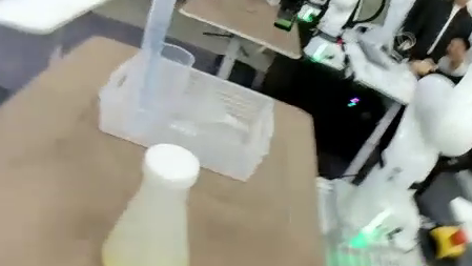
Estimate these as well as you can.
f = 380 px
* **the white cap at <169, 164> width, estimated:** 2 inches
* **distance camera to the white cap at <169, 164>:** 14 inches
